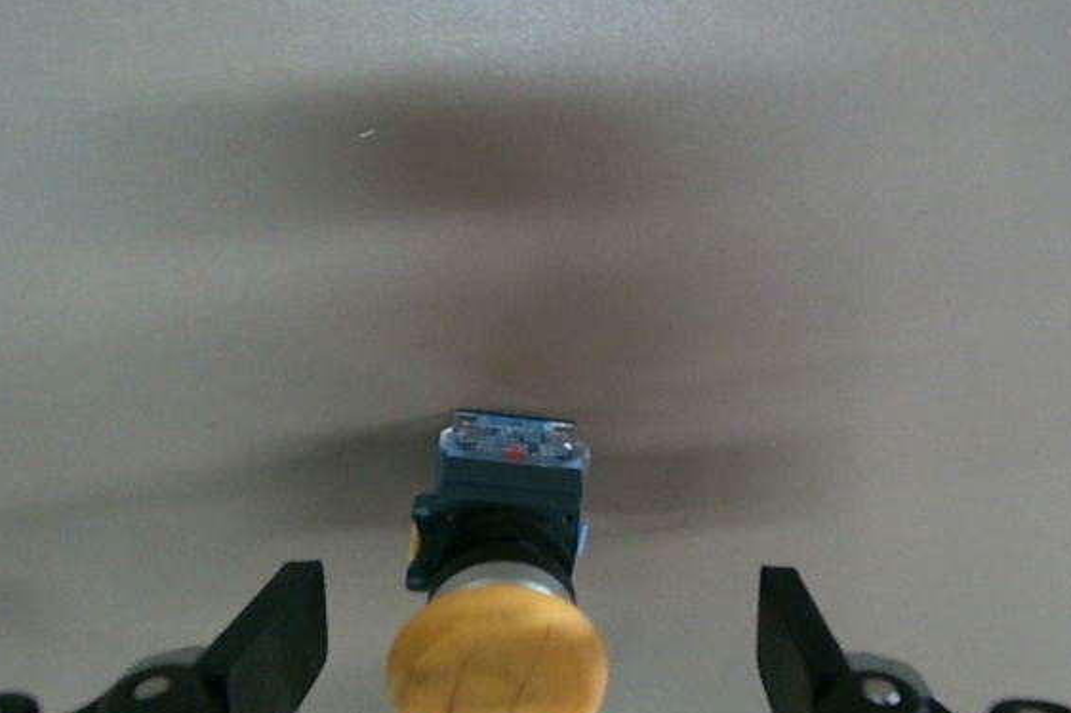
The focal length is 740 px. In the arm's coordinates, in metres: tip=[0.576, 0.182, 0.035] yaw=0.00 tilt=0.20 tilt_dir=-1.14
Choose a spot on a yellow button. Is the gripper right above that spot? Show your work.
Yellow button: pixel (498, 666)
Where the gripper would land: (548, 586)
Gap right in the picture ≈ -0.010 m
Gap up in the picture ≈ 0.013 m, ignoring height (the point only appears below the landing spot because of the viewpoint)
Picture right, in the arm's axes = (cos(yaw), sin(yaw)) = (cos(0.00), sin(0.00)) = (1.000, 0.000)
Picture up, in the arm's axes = (-sin(yaw), cos(yaw)) = (0.000, 1.000)
Move = gap right * picture right + gap up * picture up = -0.010 * (1.000, 0.000) + 0.013 * (0.000, 1.000) = (-0.010, 0.013) m
Target = tip + move = (0.576, 0.182) + (-0.010, 0.013) = (0.566, 0.195) m
Length of the move = sqrt((-0.010)^2 + 0.013^2) = 0.016 m
Lined up (within 0.02 m)? 0.016 < 0.02, so yes
